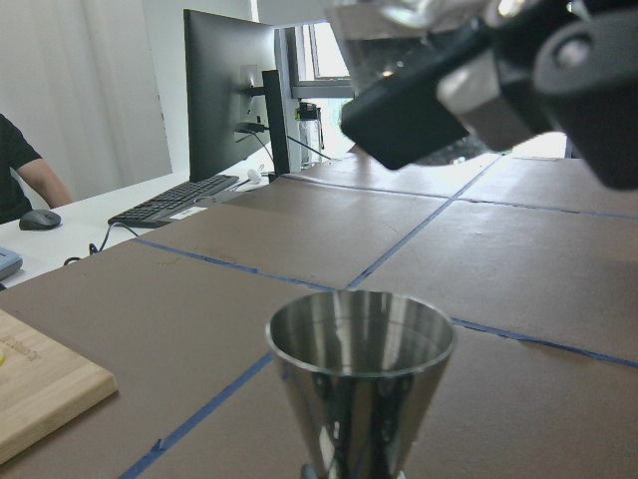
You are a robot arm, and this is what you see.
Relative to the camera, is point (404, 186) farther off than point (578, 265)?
Yes
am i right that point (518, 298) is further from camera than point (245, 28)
No
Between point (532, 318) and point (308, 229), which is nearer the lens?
Point (532, 318) is closest.
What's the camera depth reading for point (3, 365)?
Roughly 16.4 inches.
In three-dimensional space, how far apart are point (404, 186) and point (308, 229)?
Roughly 11.4 inches in a straight line.
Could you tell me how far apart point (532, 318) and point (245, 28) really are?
My estimate is 35.8 inches.
